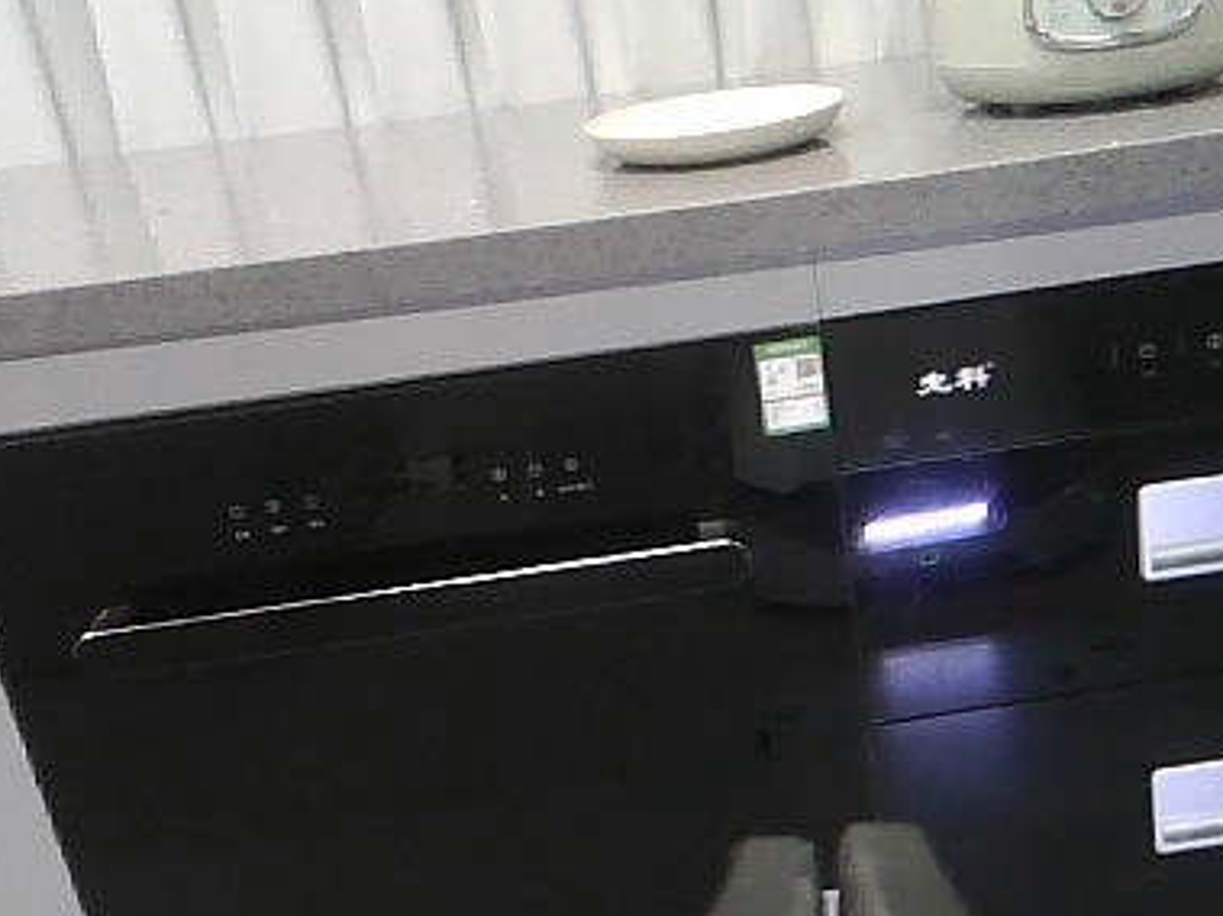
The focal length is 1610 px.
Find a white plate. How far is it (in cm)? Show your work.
Position in the image: (753, 120)
Opposite edges: (600, 143), (836, 109)
Apparent size = sqrt((836 - 600)^2 + (143 - 109)^2) = 238 px
Real size: about 16.9 cm
Distance = focal length * real size / apparent size = 1610 * 16.9 / 238 = 114.3 cm
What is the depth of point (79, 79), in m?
1.569
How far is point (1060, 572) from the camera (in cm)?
115.9
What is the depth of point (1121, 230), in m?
1.060
